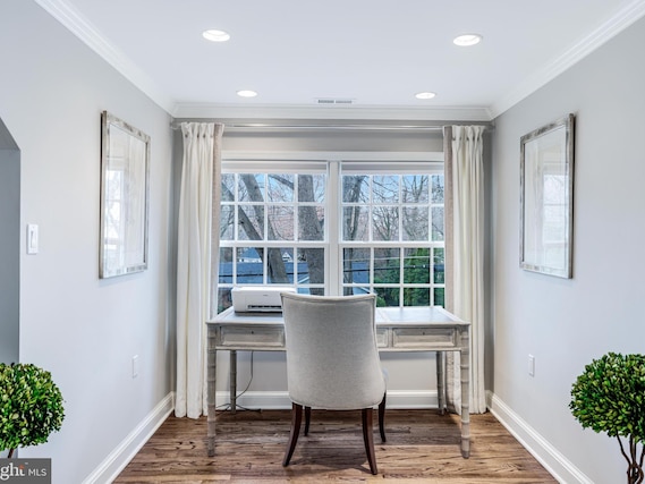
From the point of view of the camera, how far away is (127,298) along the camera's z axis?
283 cm

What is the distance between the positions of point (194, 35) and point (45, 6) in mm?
662

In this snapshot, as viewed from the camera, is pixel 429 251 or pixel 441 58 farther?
pixel 429 251

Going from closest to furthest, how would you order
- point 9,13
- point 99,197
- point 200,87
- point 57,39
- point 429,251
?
point 9,13 → point 57,39 → point 99,197 → point 200,87 → point 429,251

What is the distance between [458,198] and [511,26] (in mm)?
1511

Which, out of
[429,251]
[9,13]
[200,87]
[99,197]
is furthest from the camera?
[429,251]

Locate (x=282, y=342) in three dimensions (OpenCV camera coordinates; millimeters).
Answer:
(-246, 628, 2887)

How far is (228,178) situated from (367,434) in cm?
224

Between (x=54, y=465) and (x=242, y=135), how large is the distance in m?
2.51

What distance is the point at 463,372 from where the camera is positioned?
280 centimetres

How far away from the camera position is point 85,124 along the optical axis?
2.31 metres

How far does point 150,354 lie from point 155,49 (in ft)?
6.45

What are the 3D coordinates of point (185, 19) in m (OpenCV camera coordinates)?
(-0.65, -1.06, 2.22)

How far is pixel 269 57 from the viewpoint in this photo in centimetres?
265

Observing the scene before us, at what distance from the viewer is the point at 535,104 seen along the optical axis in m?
2.92

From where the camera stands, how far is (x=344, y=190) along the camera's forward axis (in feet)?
12.4

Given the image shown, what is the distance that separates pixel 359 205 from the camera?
12.4 ft

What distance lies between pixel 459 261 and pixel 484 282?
1.00ft

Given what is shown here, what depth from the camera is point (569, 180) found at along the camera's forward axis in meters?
2.47

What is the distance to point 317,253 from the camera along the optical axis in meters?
3.79

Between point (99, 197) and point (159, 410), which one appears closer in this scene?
point (99, 197)

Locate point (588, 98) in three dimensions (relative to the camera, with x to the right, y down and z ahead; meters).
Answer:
(1.37, -0.74, 2.34)

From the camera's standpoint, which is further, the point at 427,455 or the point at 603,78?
the point at 427,455
